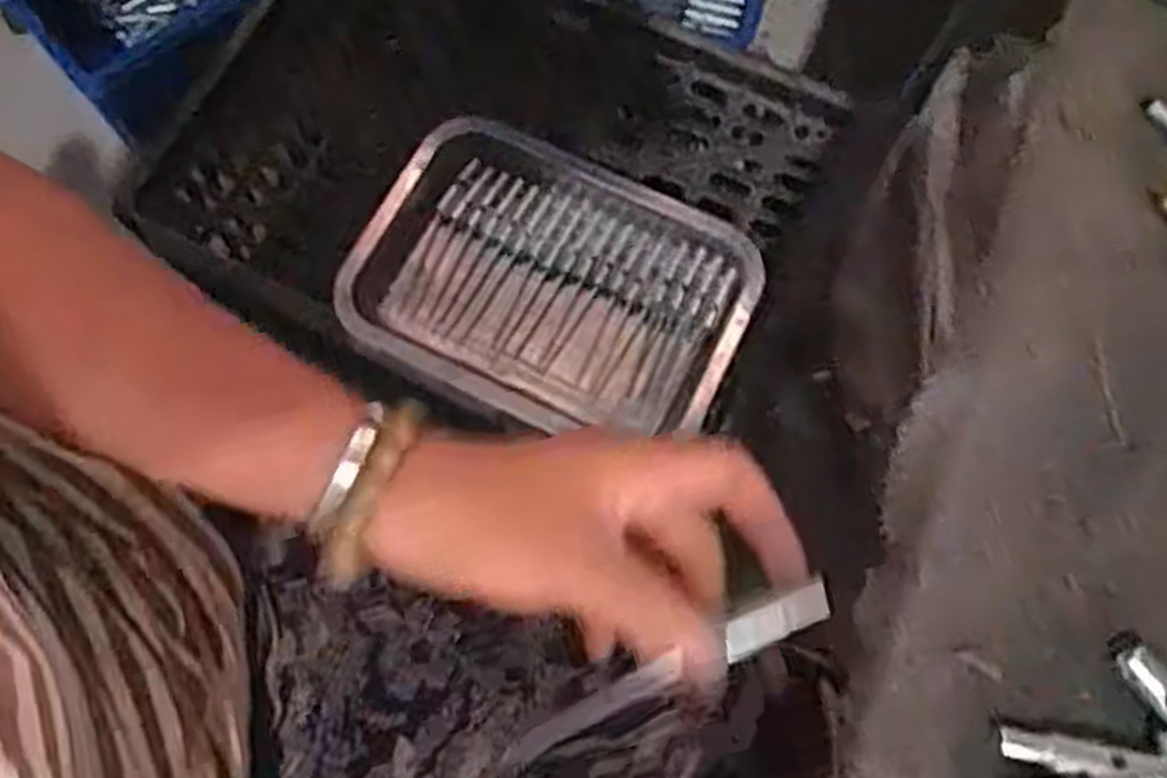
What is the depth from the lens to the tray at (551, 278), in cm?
71.6
